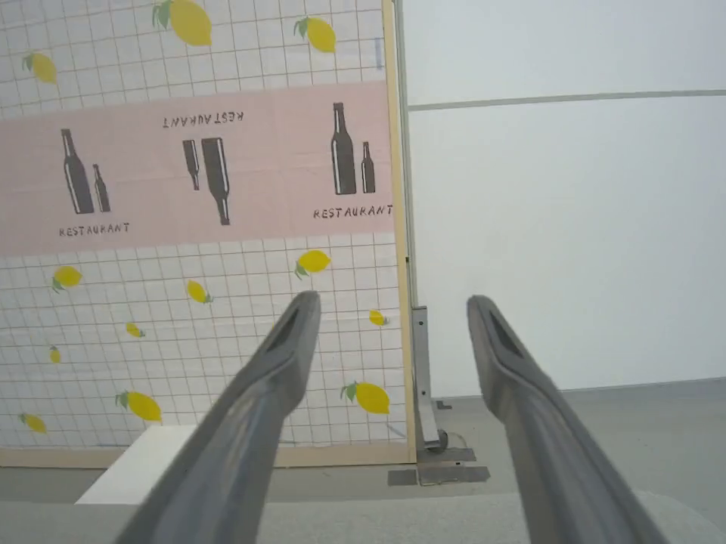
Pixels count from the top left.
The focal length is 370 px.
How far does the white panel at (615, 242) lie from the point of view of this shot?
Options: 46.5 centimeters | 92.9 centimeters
92.9 centimeters
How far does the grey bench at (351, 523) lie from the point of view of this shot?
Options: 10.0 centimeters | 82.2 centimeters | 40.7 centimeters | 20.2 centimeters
40.7 centimeters
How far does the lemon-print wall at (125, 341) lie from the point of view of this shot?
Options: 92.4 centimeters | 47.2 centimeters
92.4 centimeters
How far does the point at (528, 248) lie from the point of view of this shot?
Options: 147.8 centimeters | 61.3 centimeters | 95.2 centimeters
95.2 centimeters
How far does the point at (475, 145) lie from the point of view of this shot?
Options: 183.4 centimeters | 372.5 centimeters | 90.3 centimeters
90.3 centimeters
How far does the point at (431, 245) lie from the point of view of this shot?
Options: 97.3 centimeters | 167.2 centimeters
97.3 centimeters
